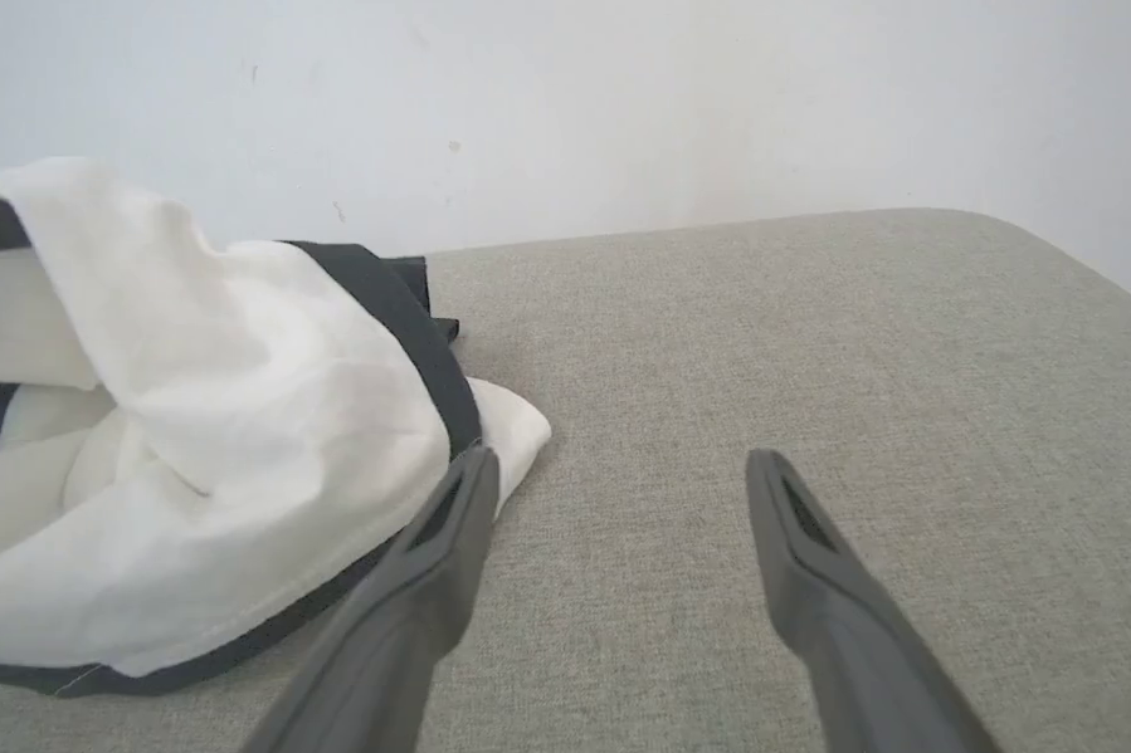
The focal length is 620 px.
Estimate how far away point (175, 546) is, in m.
0.149
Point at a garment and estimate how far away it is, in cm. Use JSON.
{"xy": [201, 435], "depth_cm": 16.1}
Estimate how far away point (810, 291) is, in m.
0.351
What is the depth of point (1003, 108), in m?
0.564
